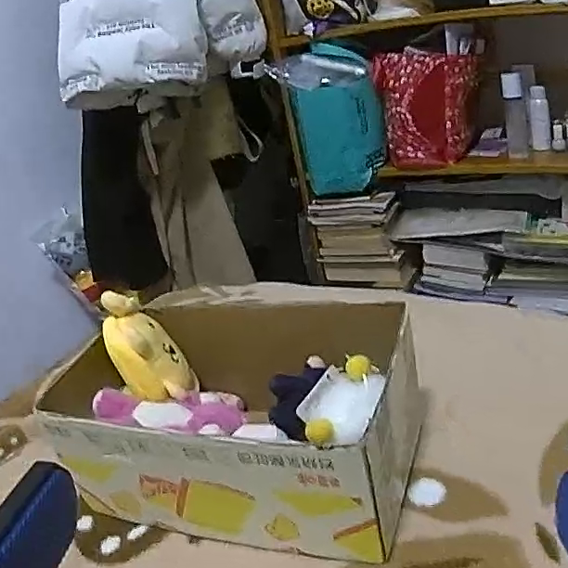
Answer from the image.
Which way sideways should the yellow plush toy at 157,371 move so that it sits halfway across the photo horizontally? Right.
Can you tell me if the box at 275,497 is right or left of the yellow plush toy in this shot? Right.
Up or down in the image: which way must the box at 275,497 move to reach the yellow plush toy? Up.
